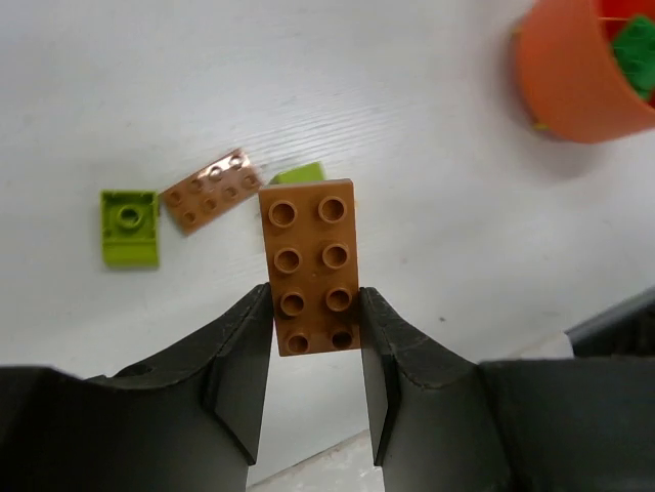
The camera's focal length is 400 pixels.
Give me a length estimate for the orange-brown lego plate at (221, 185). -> around 63 mm
